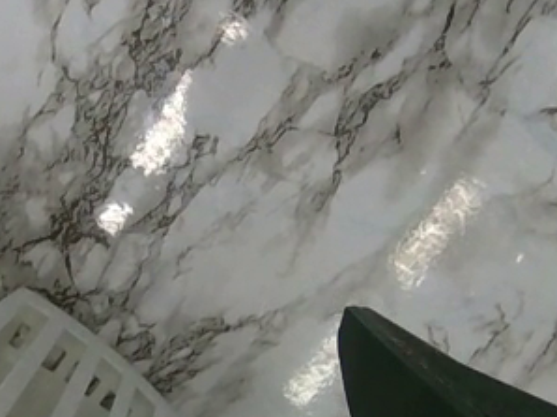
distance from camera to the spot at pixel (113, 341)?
14.2 inches
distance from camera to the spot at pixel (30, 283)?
13.9 inches
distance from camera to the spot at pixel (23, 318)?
12.2 inches
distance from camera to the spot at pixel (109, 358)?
13.2 inches
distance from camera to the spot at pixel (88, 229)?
13.6 inches
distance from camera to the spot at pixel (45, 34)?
12.7 inches
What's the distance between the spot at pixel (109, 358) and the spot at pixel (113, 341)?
1.0 inches
